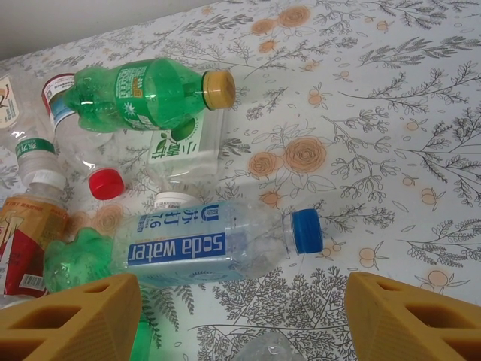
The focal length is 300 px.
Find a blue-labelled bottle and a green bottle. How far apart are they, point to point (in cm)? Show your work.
Blue-labelled bottle: pixel (231, 240), depth ≈ 20.2 cm
Green bottle: pixel (152, 94), depth ≈ 23.7 cm
Gap in the image plane ≈ 12.7 cm
Depth gap = 23.7 - 20.2 = 3.5 cm
Distance = sqrt(gap in the image plane^2 + depth gap^2) = sqrt(12.7^2 + 3.5^2) = 13.2 cm
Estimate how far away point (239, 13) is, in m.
0.404
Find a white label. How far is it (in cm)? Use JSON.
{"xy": [55, 86], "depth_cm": 33.0}
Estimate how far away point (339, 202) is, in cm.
25.0
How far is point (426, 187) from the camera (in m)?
0.235
